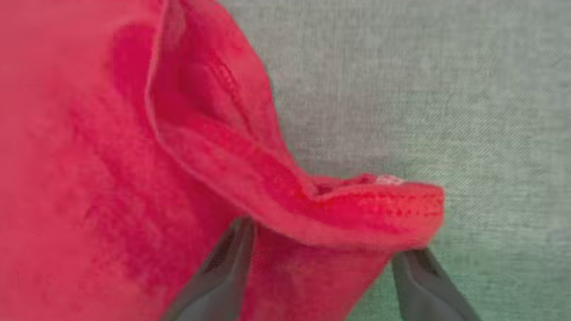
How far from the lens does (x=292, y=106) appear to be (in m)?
0.119

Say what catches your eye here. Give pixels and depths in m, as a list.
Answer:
- garment (42, 125): 0.133 m

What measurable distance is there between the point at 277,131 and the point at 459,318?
0.076m

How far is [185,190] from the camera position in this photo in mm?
115

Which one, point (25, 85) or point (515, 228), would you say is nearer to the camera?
point (515, 228)

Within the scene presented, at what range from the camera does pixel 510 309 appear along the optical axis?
0.101 m

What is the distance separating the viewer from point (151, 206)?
119mm

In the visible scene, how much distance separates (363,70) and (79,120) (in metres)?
0.102

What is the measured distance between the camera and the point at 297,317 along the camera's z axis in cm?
10.5

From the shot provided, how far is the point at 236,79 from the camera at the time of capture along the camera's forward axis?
12.1 cm

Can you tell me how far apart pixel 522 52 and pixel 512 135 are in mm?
29

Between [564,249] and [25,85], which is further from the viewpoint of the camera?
[25,85]

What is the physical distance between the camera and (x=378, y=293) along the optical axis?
10.8 cm

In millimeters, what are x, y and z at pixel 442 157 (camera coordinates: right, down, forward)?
(51, -1, 109)

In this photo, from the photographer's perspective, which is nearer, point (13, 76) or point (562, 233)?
point (562, 233)

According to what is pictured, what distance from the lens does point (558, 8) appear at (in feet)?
0.361

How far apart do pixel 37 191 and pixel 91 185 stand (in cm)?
2.1

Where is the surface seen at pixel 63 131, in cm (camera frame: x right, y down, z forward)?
(-8.0, -1.0, 13.1)
